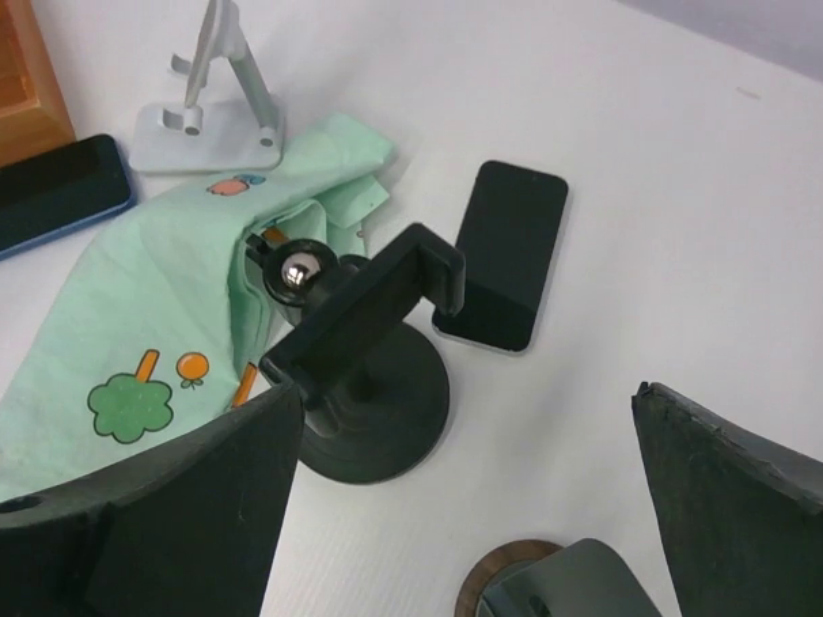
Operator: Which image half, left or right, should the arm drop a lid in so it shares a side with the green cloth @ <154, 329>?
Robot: left
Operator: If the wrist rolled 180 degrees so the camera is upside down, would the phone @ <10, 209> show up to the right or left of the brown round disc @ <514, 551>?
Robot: right
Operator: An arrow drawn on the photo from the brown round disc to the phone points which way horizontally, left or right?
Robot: left
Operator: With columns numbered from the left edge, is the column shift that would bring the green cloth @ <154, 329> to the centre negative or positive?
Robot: positive
